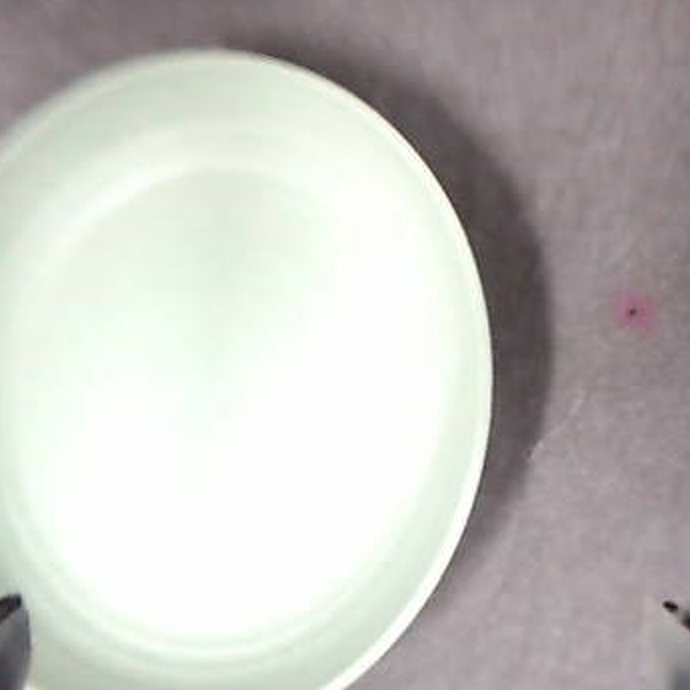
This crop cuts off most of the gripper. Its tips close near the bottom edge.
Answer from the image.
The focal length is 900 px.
side shift to align with the round pale green plate at pixel [195, 391]:
left by 5.2 centimeters
end effector approach offset of the round pale green plate at pixel [195, 391]:
16.8 centimeters
